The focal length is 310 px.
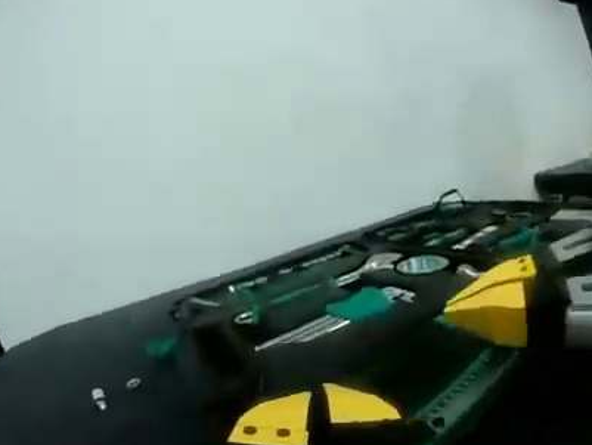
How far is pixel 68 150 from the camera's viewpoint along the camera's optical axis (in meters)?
0.495

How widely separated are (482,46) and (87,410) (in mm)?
1429

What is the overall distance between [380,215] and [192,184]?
457 millimetres

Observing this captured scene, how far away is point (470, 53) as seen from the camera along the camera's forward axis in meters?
0.887

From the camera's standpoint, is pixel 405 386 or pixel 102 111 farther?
pixel 102 111

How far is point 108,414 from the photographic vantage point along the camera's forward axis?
18.4 cm

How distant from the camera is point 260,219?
0.658 meters

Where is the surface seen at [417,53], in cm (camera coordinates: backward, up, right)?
(-79.7, 52.0, 35.1)

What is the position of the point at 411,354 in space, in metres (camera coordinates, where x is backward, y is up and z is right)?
(-0.159, -0.075, 0.066)

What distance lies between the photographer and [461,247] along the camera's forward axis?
330mm

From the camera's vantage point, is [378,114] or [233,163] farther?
[378,114]

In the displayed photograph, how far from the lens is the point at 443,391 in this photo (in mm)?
120

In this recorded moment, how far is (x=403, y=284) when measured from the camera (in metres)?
0.262

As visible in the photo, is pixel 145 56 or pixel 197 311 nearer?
pixel 197 311

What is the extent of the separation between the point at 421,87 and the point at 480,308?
85.9cm

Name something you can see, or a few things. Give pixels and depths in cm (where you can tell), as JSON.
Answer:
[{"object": "open black toolbox", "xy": [229, 296], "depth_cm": 34.8}, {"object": "green strip", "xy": [464, 385], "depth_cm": 11.9}, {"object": "dark tabletop", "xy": [19, 430]}]

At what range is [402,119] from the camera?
30.95 inches

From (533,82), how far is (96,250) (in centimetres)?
177.2
